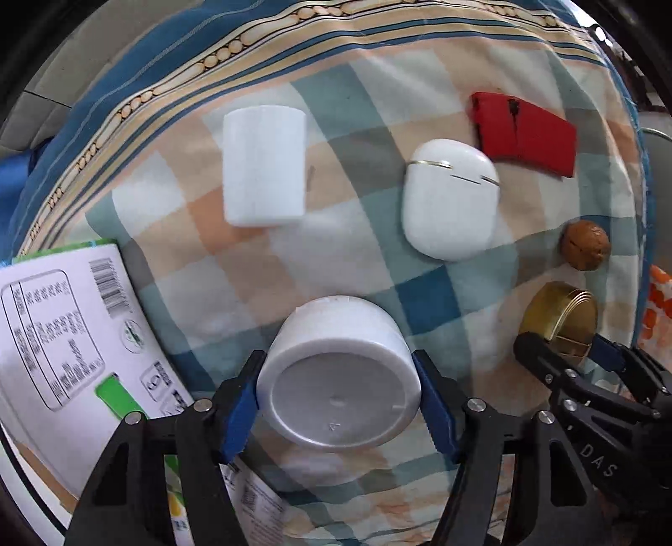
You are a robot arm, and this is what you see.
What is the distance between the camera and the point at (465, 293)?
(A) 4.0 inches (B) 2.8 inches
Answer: A
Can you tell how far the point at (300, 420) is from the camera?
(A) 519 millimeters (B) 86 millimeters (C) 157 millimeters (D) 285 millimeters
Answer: B
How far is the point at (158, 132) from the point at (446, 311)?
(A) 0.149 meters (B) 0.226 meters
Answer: A
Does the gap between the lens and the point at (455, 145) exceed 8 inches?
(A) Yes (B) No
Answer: B
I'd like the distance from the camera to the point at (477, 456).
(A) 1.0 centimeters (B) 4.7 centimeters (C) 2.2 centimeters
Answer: B
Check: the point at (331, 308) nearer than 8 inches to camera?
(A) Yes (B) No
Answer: A
